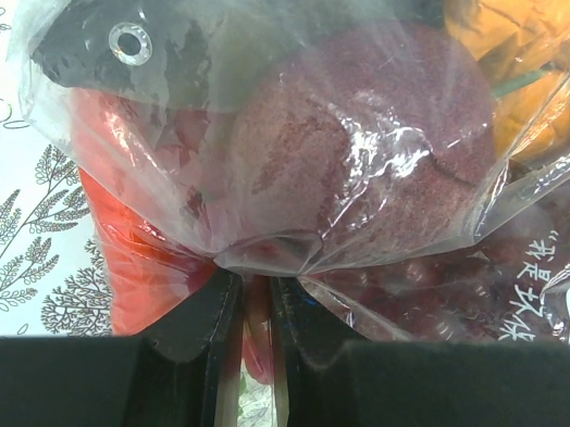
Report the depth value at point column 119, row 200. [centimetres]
approx. 13.3 centimetres
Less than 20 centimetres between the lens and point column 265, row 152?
yes
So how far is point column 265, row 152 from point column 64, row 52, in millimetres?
approx. 70 millimetres
